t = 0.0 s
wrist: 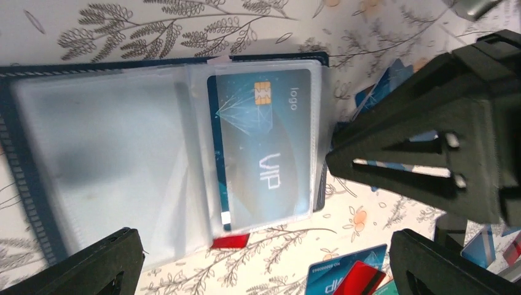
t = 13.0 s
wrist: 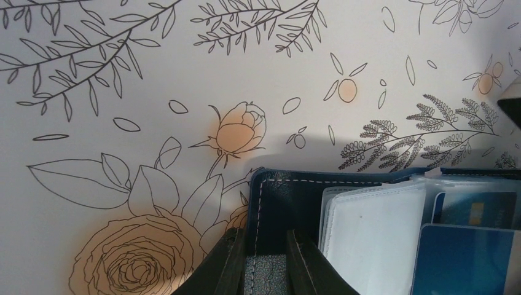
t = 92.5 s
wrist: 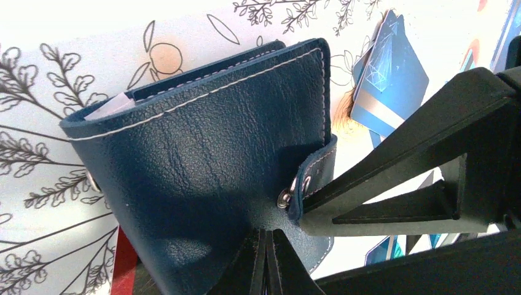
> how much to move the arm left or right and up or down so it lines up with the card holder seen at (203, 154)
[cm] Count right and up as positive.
[-1.7, 4.0]
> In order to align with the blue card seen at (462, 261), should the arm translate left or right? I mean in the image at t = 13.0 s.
right
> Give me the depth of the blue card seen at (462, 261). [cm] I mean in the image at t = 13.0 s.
11.2
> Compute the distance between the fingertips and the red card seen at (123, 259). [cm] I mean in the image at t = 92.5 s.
4.7
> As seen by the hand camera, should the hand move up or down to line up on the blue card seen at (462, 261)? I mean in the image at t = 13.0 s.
down
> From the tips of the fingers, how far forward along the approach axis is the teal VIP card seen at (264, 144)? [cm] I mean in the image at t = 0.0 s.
5.6
